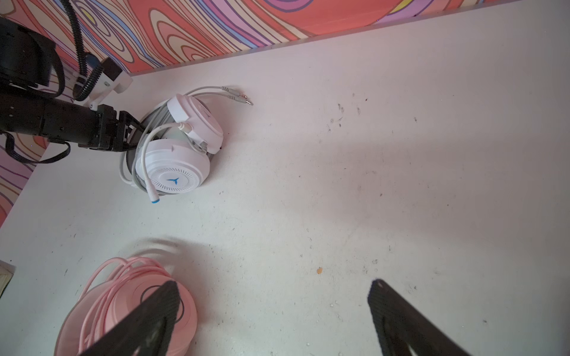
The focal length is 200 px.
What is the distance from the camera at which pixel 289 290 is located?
0.24 meters

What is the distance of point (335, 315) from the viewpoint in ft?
0.72

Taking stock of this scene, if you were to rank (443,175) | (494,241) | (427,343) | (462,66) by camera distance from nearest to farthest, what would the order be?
(427,343)
(494,241)
(443,175)
(462,66)

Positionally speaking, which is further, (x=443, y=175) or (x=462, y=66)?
(x=462, y=66)

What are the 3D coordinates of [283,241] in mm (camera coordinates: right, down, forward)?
(13, 81, 268)

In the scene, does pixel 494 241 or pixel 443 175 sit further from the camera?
pixel 443 175

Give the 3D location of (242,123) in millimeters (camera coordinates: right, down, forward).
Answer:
(-57, -92, 369)

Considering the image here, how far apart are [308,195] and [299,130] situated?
0.343 feet

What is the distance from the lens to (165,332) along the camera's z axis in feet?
0.27

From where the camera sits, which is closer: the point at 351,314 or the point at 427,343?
the point at 427,343

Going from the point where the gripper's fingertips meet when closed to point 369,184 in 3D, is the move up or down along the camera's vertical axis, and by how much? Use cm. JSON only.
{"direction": "up", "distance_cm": 4.1}

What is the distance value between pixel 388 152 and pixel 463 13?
25.0cm

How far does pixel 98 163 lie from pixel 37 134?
0.753 feet

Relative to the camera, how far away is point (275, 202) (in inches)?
11.52

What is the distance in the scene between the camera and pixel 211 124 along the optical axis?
303mm

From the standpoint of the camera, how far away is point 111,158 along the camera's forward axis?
459 mm

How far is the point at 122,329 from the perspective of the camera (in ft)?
0.21

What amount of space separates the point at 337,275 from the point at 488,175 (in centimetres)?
19.8

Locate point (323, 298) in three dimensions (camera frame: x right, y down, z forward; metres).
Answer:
(0.058, 0.131, 0.230)

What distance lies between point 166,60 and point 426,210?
658 mm

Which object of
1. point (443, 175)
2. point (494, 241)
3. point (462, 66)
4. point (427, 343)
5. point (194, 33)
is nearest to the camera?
point (427, 343)

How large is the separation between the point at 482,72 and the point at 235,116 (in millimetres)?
370

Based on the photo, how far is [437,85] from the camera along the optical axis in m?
0.28

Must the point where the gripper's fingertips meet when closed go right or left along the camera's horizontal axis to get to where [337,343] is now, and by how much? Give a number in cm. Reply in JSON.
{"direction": "right", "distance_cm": 7.0}

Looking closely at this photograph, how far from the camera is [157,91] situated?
501 millimetres

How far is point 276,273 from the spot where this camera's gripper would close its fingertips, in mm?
175

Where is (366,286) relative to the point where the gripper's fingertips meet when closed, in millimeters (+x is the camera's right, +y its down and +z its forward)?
(105, 63, 127)
